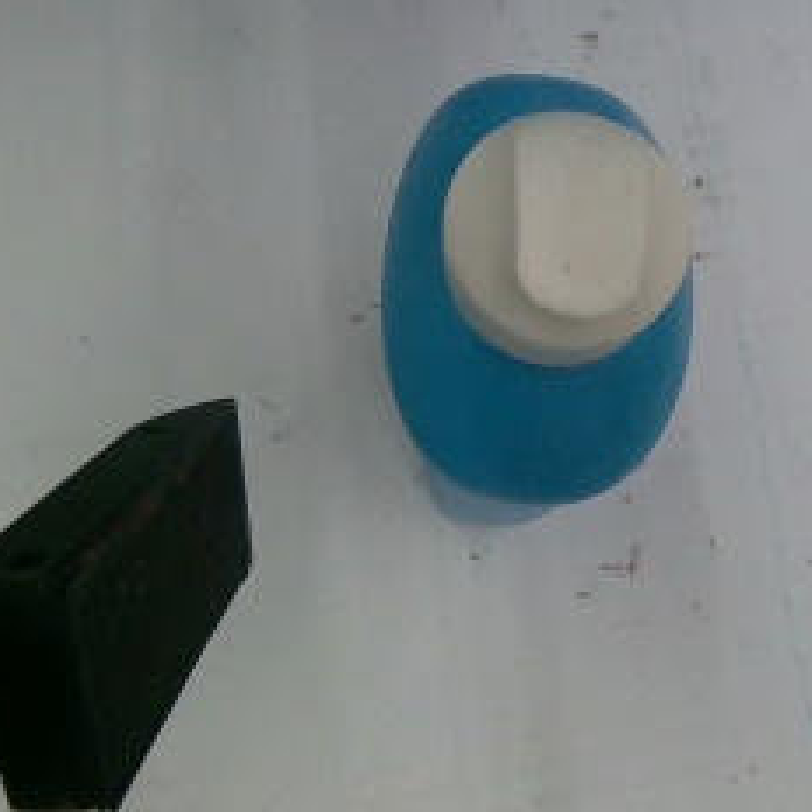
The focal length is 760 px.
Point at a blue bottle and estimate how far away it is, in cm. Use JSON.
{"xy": [533, 421], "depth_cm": 11.4}
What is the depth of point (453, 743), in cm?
26.2
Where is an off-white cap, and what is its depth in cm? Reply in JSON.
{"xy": [568, 204], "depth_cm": 8.8}
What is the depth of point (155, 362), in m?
0.278
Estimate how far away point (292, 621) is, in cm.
26.6
